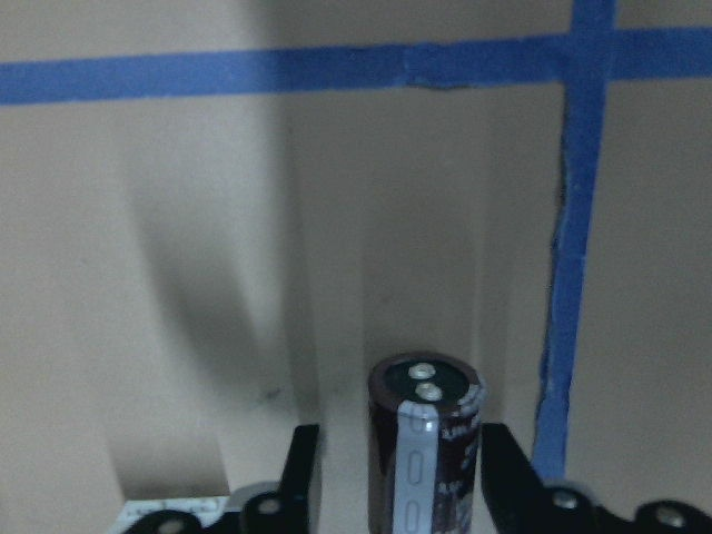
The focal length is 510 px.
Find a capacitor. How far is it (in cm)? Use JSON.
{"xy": [426, 395], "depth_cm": 12.7}
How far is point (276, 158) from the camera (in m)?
0.131
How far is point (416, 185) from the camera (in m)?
0.133
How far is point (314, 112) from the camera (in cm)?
12.7
